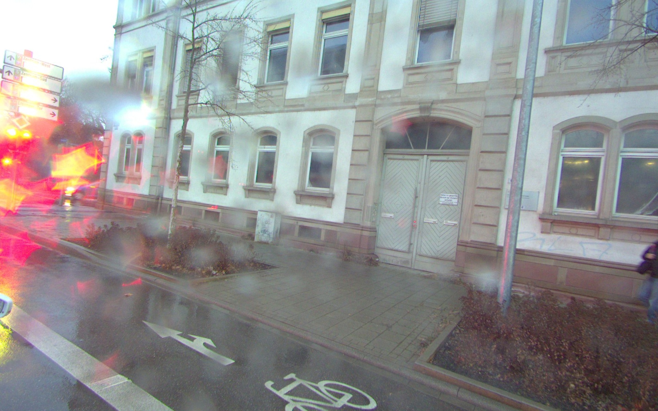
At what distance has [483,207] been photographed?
8253mm

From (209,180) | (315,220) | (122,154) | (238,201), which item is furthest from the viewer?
(122,154)

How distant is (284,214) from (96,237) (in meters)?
5.34

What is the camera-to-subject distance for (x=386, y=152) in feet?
33.3

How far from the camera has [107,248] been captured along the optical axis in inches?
300

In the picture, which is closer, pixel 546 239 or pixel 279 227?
pixel 546 239

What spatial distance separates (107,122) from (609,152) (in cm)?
1790

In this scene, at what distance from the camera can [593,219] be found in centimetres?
706

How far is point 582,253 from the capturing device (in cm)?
724

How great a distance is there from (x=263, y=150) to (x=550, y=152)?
8895mm

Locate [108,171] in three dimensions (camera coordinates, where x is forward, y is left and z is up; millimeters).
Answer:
(17620, 11568, 2147)

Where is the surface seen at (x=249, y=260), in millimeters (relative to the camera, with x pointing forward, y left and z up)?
(8132, 1947, -1052)

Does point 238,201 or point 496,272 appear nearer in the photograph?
point 496,272

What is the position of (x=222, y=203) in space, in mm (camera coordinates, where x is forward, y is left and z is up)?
(13230, 4222, 435)

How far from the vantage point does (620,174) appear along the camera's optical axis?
7.14 m

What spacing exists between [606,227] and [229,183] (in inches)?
450

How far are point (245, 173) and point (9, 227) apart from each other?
6.77 meters

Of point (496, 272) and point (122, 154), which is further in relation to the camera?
point (122, 154)

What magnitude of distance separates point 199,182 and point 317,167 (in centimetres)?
576

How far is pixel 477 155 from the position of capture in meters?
8.42

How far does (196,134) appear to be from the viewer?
14224 millimetres

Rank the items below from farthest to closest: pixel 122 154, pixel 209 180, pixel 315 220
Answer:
pixel 122 154
pixel 209 180
pixel 315 220

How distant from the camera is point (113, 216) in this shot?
1534cm
